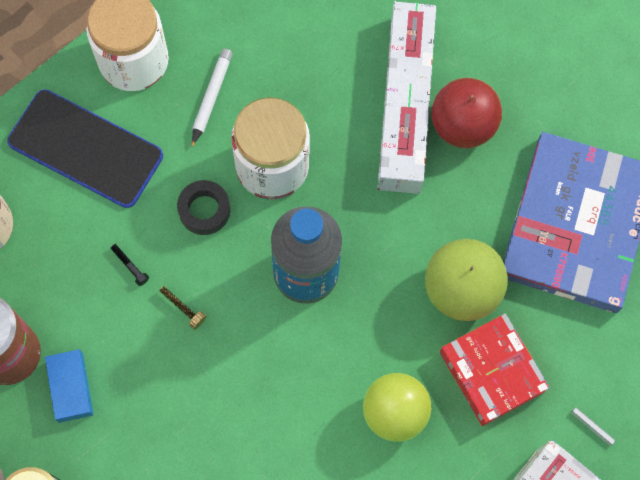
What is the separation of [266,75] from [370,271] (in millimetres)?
248

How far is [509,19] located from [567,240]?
0.883ft

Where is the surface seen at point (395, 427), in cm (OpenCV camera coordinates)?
(7.2, 17.9, 117.5)

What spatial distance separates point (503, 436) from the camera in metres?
1.231

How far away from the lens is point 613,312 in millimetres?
1269

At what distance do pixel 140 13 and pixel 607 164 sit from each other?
0.510 meters

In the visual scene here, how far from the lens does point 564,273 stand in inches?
49.45

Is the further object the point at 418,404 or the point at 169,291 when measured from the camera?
the point at 169,291

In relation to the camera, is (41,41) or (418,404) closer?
(418,404)

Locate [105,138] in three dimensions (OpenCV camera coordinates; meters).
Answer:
(-0.228, -0.108, 1.309)

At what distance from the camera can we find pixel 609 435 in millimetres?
1228

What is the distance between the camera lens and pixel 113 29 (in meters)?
1.246

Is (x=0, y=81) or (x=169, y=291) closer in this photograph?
(x=169, y=291)

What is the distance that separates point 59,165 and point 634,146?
615 millimetres

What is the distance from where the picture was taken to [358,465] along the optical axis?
48.06 inches

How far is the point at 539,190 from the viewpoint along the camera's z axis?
128.2 cm

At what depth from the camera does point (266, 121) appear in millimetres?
1215
